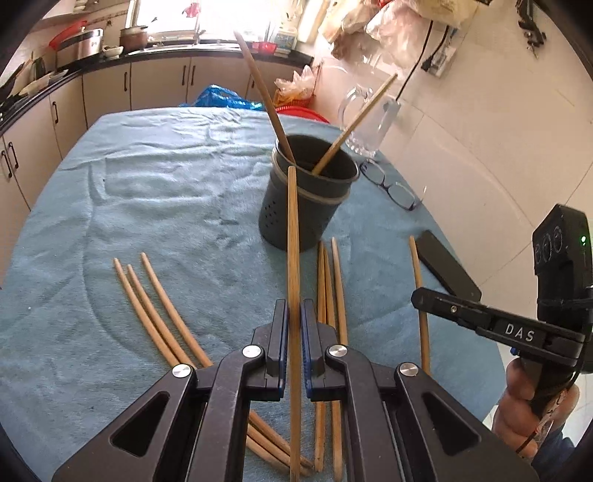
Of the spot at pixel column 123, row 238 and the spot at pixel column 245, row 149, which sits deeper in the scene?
the spot at pixel column 245, row 149

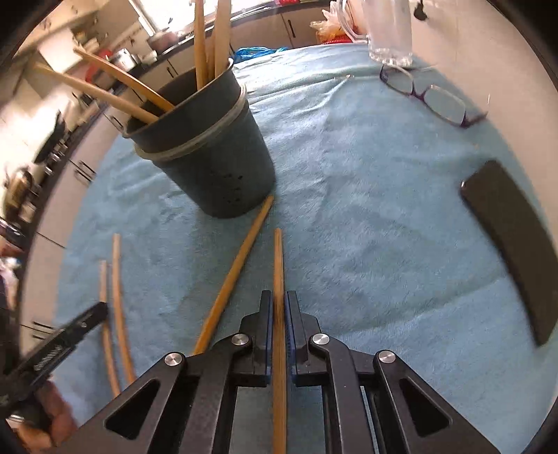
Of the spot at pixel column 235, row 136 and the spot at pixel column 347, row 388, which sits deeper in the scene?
the spot at pixel column 235, row 136

